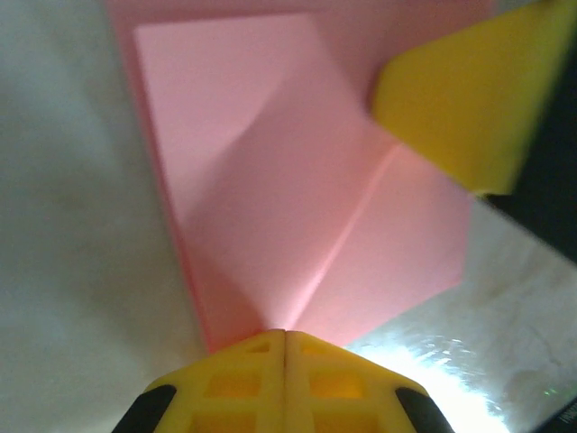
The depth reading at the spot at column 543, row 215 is 2 inches.
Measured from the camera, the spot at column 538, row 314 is 7 inches away.
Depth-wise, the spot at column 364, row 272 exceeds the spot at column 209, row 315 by 1 inch.
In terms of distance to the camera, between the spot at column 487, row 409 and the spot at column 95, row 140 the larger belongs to the spot at column 487, row 409.
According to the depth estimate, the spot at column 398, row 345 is 5 inches from the camera.
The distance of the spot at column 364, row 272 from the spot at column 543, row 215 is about 2 inches.
